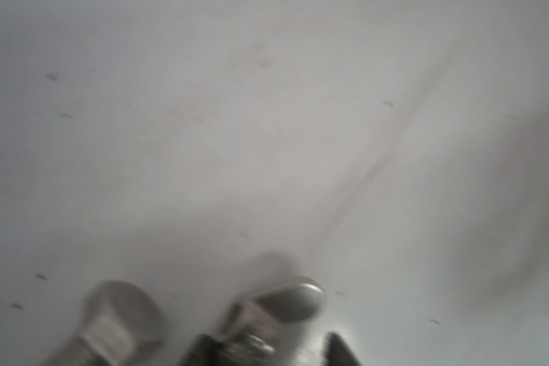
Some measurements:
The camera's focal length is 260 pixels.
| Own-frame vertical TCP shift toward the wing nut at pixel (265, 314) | up |
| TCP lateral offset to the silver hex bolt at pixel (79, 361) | left by 5 centimeters |
